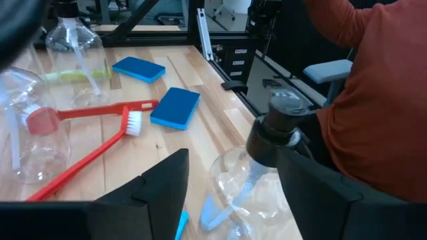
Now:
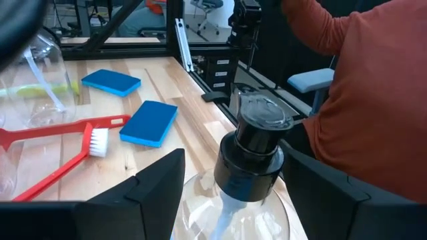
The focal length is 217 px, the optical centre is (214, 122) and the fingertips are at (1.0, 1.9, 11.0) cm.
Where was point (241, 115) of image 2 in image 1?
[270, 104]
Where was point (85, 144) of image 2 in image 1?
[123, 124]
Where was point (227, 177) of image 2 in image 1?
[257, 149]
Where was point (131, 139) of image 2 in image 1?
[160, 121]
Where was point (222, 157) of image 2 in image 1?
[254, 134]
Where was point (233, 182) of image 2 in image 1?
[262, 152]
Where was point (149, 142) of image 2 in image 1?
[175, 125]
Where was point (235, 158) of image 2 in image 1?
[264, 134]
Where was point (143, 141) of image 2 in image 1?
[170, 124]
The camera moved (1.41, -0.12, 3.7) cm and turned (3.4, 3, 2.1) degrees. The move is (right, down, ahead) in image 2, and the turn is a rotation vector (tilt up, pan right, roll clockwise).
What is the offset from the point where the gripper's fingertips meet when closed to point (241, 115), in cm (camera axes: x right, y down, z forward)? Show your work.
Same point in image 1: (270, 104)
Lens distortion: small
Corrected for the turn = (270, 104) rotated by (-3.4, -3, -2.1) degrees = (257, 115)
Disparity in x = 257 − 241 = 16 px
Pixels from centre = 257 − 214 = 43 px
Depth = (focal length × move right − pixels from centre × move ahead) / disparity = (217 × 1.41 − 43 × 3.7) / 16 = (305.97 − 159.1) / 16 = 146.87 / 16 = 9.2 cm
Right of the camera = (x − centre x) × depth / focal length = (241 − 214) × 9.2 / 217 = 1.1 cm
Down from the camera = (y − centre y) × depth / focal length = (115 − 122) × 9.2 / 217 = -0.3 cm
From the fingertips = (right, down, depth) − fingertips = (1.1, -0.3, 9.2) − (1.0, 1.9, 11.0) = (0.1, -2.2, -1.8) cm
Would the fingertips close on that exact spot? no
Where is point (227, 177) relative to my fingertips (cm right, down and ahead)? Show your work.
Same point in image 1: (257, 149)
Lens distortion: small
Corrected for the turn = (257, 149) rotated by (-3.4, -3, -2.1) degrees = (247, 160)
Disparity in x = 247 − 227 = 20 px
Pixels from centre = 247 − 214 = 33 px
Depth = (focal length × move right − pixels from centre × move ahead) / disparity = (217 × 1.41 − 33 × 3.7) / 20 = (305.97 − 122.1) / 20 = 183.87 / 20 = 9.2 cm
Right of the camera = (x − centre x) × depth / focal length = (227 − 214) × 9.2 / 217 = 0.6 cm
Down from the camera = (y − centre y) × depth / focal length = (177 − 122) × 9.2 / 217 = 2.3 cm
From the fingertips = (right, down, depth) − fingertips = (0.6, 2.3, 9.2) − (1.0, 1.9, 11.0) = (-0.4, 0.4, -1.8) cm
Would the fingertips close on that exact spot? yes
